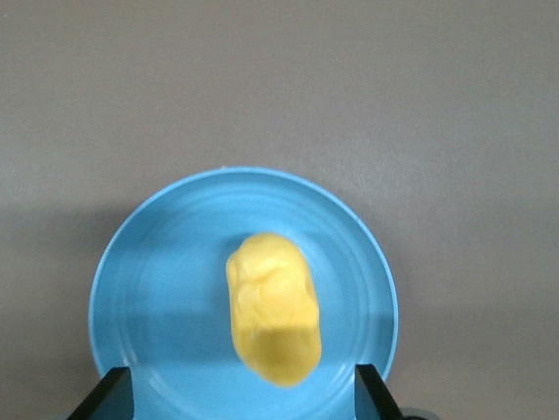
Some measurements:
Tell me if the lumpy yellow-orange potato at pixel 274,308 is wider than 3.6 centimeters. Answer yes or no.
yes
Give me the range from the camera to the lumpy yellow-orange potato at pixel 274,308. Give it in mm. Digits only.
211
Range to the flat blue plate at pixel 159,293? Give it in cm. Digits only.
25.5
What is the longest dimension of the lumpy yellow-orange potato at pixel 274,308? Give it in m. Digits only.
0.090
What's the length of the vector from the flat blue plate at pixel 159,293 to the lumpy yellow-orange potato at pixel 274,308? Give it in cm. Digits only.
8.8
